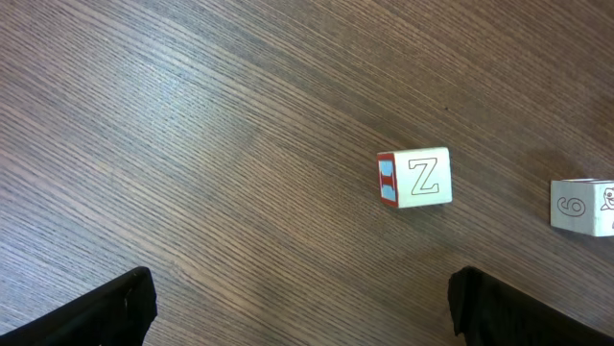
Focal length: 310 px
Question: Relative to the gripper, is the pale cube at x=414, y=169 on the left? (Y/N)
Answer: N

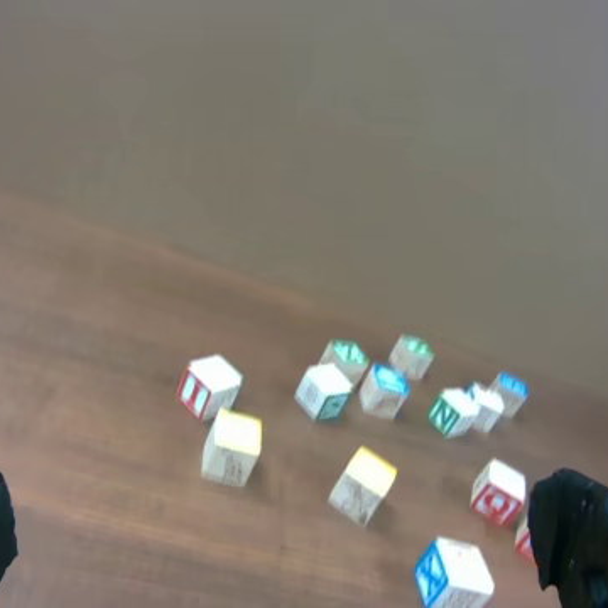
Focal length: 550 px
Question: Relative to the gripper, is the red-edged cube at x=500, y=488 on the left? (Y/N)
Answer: N

